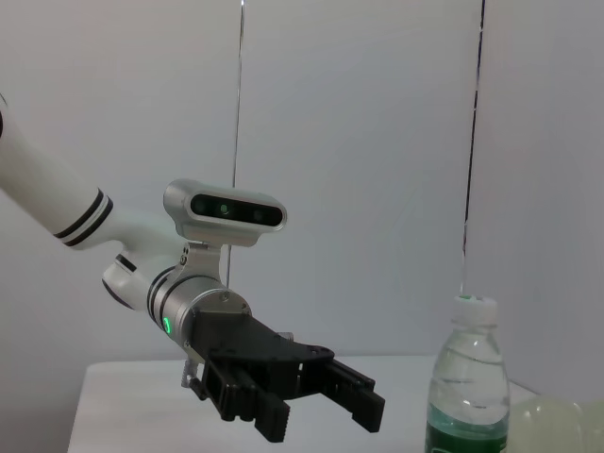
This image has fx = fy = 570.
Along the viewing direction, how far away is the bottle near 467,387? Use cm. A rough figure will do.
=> 41 centimetres.
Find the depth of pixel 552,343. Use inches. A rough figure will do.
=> 31 inches.
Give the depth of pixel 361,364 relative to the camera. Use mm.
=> 896 millimetres.
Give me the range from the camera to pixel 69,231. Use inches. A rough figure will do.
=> 20 inches.
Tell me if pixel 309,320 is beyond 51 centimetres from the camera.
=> Yep.
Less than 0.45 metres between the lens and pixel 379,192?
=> Nope.
